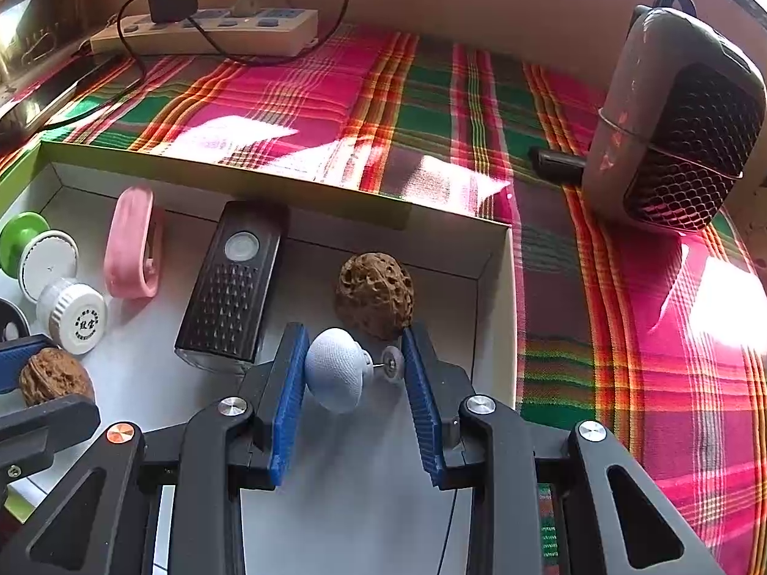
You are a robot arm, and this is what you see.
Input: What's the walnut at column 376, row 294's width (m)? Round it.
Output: 0.03 m
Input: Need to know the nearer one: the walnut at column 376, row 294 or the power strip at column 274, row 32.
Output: The walnut
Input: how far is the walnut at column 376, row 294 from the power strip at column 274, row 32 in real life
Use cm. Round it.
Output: 26 cm
